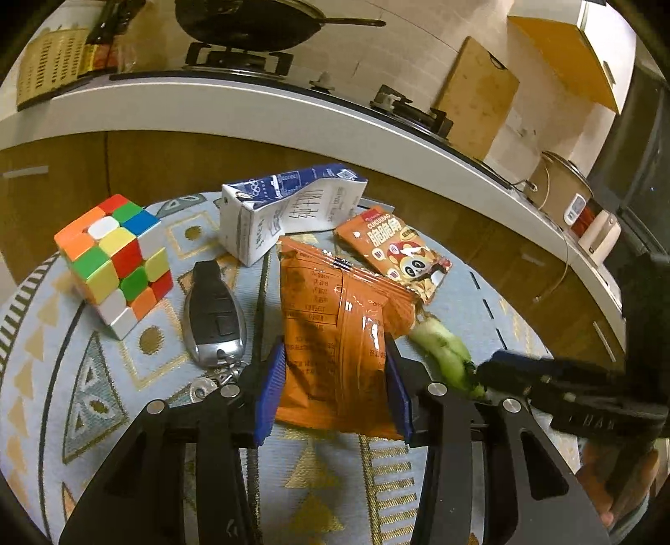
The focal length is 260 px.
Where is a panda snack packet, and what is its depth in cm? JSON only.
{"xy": [394, 256], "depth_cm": 24.4}
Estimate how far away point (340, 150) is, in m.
0.242
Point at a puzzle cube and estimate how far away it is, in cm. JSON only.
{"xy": [115, 264], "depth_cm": 9.1}
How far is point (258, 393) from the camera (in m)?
0.078
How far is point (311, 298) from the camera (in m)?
0.109
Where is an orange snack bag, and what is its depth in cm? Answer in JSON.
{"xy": [335, 336], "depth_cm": 10.4}
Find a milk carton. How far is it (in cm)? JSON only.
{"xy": [293, 210], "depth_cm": 21.0}
